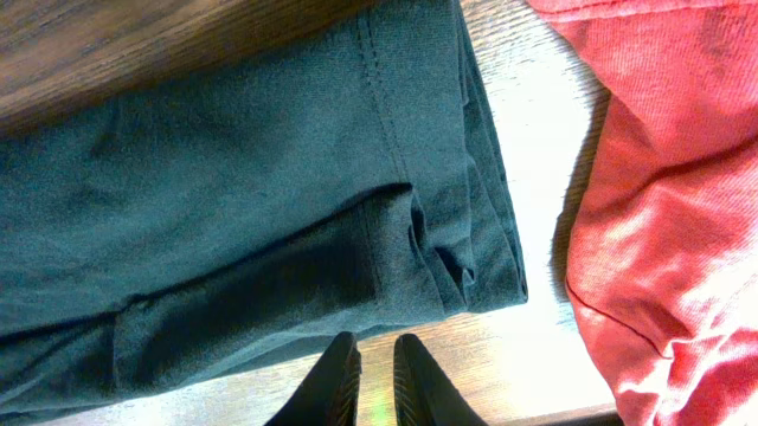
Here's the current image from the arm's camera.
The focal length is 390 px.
Horizontally, the wrinkled cloth at (x=258, y=208) falls on this side of the gripper in the photo: left
Increasing the gripper's distance from the red cloth at (x=661, y=277) requires a lateral move to the left.
For the wrinkled cloth at (x=258, y=208) versus the red cloth at (x=661, y=277) in the camera frame, the vertical direction is up.
